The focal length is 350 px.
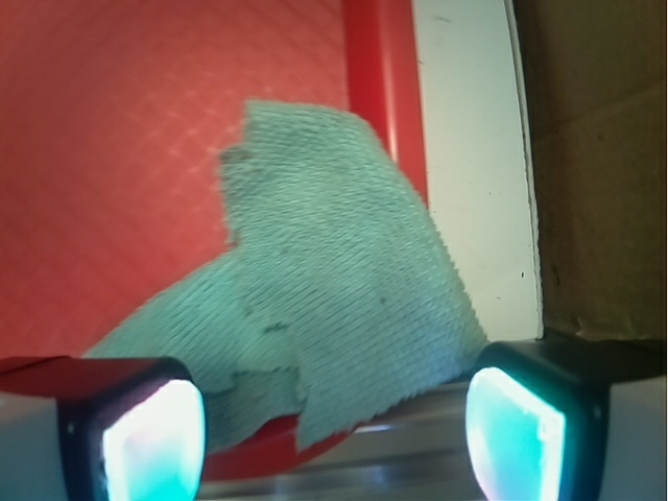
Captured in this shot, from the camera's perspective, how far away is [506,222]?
0.383ft

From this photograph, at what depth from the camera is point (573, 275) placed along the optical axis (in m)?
0.112

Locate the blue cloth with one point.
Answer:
(334, 271)

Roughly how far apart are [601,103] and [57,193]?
0.166 meters

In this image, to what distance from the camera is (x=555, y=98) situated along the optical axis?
106mm

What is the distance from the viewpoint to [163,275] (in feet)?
0.343

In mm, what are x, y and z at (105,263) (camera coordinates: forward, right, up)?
(103, -65, -2)

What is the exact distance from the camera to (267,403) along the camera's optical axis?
94mm

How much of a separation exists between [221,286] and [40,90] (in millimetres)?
86

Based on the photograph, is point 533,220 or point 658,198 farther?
point 533,220

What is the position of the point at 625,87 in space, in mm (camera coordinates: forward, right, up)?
(85, 85, 47)

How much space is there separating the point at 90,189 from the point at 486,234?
129mm

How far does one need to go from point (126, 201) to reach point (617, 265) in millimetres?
150

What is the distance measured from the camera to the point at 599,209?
9.9 cm

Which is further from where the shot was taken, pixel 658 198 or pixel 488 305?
pixel 488 305

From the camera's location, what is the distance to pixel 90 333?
10.3 centimetres

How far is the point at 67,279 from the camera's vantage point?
0.102 meters
